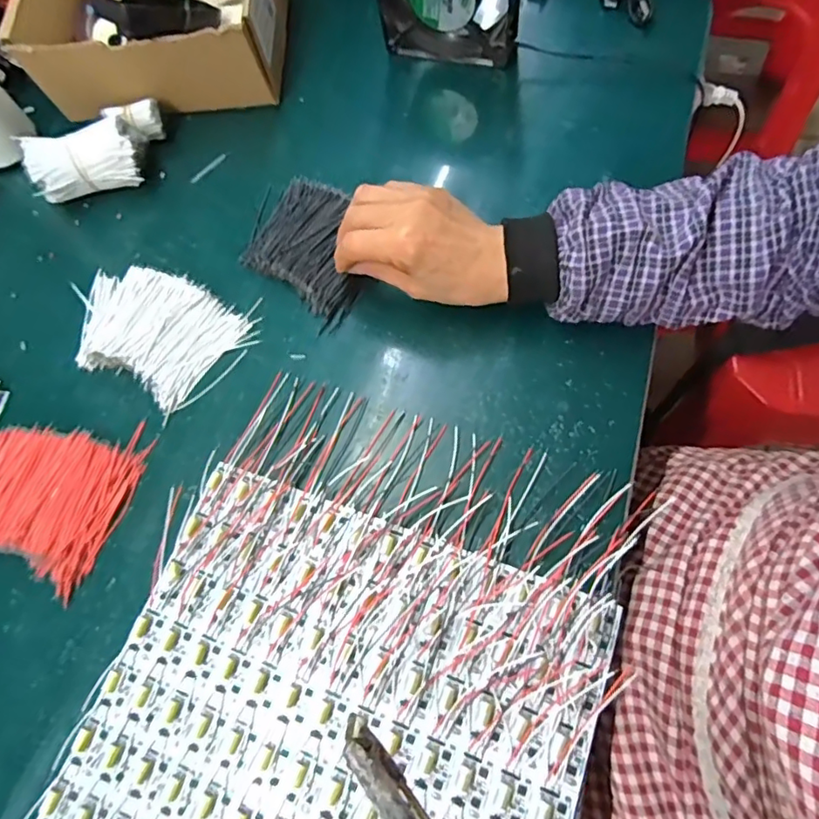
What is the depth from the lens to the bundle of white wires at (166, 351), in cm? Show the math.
Opposite edges: (92, 283), (235, 366)
Physical size across the view ~ 13.2 cm
Apparent size = sqrt((235 - 92)**2 + (366 - 283)**2) = 165 px
Focal length ~ 550 px
Depth = focal length * physical size / apparent size = 550 * 13.2 / 165 = 44.0 cm
